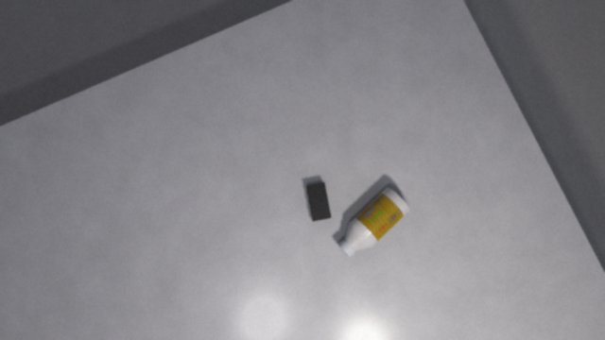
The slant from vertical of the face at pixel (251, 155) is 90°.
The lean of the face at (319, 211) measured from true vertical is 90°.
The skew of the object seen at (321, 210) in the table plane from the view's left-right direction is 79°.
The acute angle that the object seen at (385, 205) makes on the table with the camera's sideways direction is 43°.
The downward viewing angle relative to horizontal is 83°.
